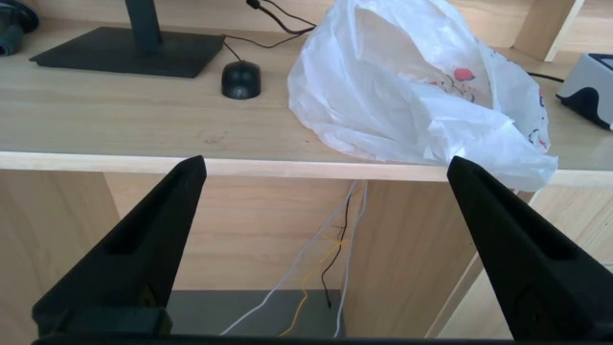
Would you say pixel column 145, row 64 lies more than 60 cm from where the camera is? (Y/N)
N
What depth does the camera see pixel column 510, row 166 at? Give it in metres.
0.220 m, roughly.
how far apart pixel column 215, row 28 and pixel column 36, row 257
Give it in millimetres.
That's roughly 633 mm.
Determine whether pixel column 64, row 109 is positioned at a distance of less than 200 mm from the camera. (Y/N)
N
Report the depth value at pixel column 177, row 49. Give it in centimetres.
Somewhere near 51.5 cm.
